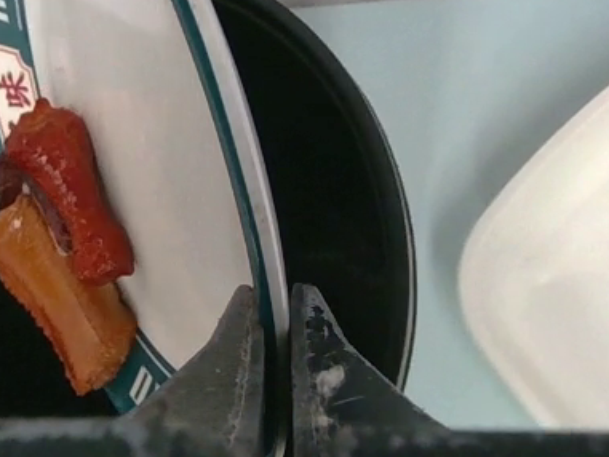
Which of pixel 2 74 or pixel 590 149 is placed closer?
pixel 2 74

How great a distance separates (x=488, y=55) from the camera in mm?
488

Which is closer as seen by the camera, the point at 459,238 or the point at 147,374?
the point at 147,374

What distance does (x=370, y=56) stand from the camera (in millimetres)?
506

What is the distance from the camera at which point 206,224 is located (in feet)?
0.57

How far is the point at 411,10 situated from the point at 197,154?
0.39 m

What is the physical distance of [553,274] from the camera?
0.44m

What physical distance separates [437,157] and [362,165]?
28.3 cm

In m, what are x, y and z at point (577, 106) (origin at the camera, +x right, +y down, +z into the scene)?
(0.184, -0.083, 0.468)

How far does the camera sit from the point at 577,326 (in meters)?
0.43

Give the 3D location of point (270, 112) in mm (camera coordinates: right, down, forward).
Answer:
(-12, -40, 239)

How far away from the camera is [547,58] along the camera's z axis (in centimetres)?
47.9

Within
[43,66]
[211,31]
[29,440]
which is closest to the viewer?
[29,440]

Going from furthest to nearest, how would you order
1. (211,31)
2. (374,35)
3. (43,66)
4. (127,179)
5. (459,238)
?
(374,35) > (459,238) > (43,66) > (127,179) > (211,31)

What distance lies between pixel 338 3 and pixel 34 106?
349mm

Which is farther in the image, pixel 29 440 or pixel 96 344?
pixel 96 344

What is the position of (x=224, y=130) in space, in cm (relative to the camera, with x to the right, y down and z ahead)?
(-1.2, -1.5, 10.5)

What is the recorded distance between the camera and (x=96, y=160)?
0.704ft

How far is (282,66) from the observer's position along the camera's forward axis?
22.6 centimetres

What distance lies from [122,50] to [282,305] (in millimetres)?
99

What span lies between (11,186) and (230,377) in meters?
0.16

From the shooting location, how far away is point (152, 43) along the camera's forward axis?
0.16m

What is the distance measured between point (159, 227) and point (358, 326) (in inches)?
2.65
